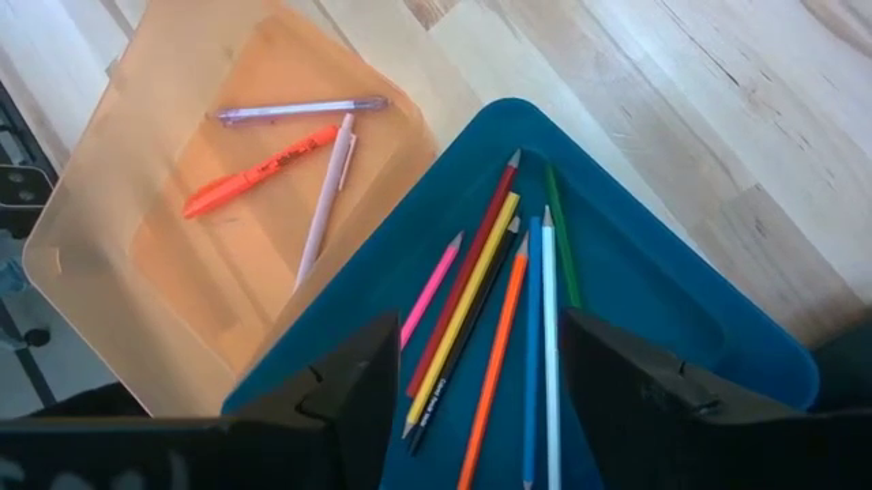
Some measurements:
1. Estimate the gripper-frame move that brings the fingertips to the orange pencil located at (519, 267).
Move 1.5 inches to the right, 1.9 inches down and 5.8 inches forward.
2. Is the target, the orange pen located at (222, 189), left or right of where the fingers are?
For the orange pen located at (222, 189), it's left.
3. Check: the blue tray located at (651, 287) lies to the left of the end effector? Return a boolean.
False
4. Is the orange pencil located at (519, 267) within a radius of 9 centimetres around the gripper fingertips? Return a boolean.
False
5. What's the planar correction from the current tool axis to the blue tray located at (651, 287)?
The in-plane displacement from the gripper axis to the blue tray located at (651, 287) amounts to 4.4 inches to the right and 2.1 inches down.
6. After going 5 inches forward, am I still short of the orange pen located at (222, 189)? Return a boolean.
True
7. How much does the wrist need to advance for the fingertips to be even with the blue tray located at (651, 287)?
Roughly 5.2 inches ahead of the tips.
